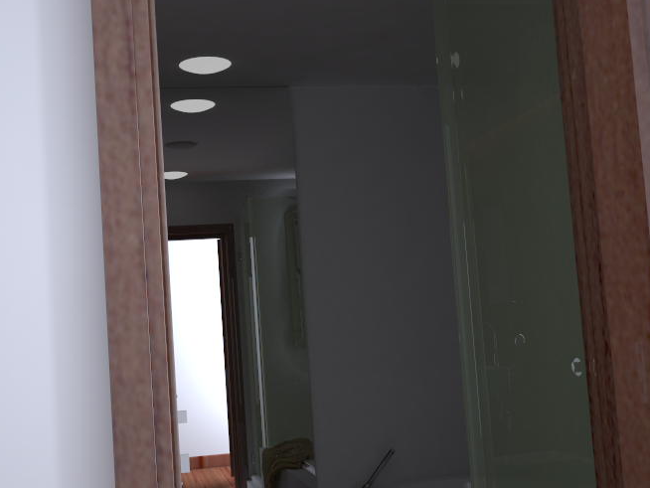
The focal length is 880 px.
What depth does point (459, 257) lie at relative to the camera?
231 centimetres

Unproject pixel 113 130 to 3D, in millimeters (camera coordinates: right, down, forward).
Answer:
(-299, -160, 1241)

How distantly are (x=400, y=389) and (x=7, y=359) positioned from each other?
119 inches

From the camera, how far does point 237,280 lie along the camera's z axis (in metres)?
3.95

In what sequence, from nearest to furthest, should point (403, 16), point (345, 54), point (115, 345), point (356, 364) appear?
point (115, 345)
point (403, 16)
point (345, 54)
point (356, 364)

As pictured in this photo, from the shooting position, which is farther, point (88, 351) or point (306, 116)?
point (306, 116)

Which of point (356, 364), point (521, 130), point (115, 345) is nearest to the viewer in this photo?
point (115, 345)

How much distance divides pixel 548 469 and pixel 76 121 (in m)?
1.25

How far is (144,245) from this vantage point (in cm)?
124

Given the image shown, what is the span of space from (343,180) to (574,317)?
2434 mm

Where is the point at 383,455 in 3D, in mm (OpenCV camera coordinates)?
(266, 971, 4036)

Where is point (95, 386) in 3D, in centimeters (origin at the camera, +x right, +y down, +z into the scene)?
(-33, 20, 125)

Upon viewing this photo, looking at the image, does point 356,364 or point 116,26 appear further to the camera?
point 356,364

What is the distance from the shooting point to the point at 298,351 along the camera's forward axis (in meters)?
3.98

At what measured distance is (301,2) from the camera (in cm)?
307

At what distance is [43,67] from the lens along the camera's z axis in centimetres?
128

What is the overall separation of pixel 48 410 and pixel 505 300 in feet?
3.90

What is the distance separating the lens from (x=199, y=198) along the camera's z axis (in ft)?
13.0

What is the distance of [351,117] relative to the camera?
418cm

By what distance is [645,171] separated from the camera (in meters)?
1.33

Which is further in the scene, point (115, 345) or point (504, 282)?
point (504, 282)

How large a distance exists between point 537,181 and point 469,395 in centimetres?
64

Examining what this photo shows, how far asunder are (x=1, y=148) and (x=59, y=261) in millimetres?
183
